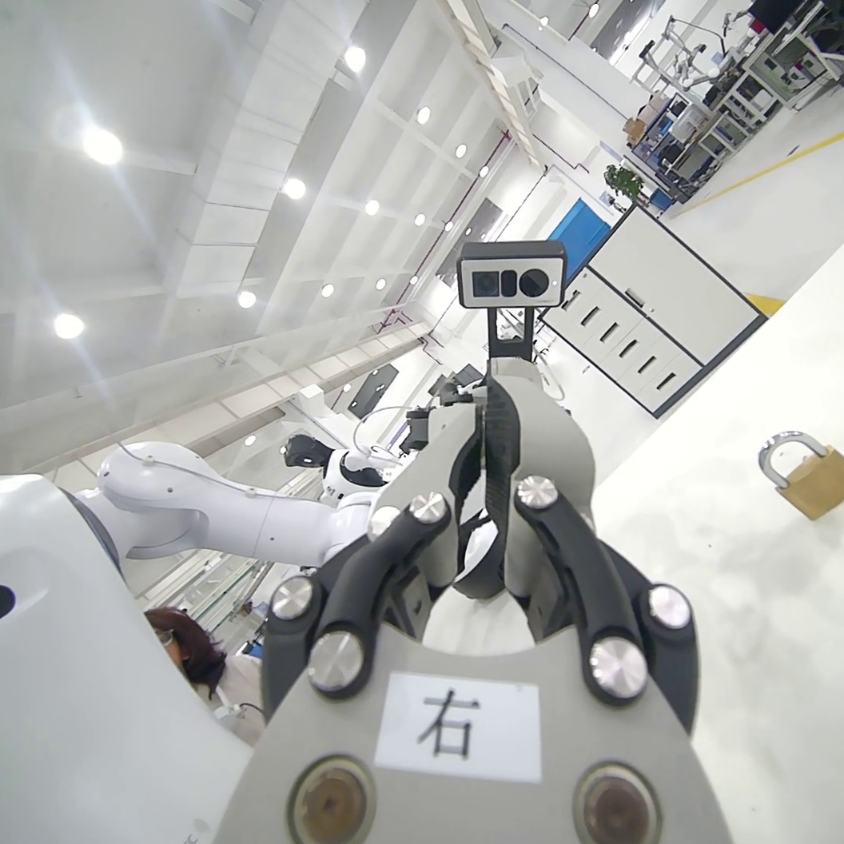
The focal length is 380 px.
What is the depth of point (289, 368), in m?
5.169
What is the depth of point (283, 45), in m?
2.508
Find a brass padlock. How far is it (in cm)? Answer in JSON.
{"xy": [814, 479], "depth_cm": 23.7}
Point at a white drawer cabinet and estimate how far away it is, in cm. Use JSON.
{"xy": [650, 328], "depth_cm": 196.4}
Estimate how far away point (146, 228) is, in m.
2.764
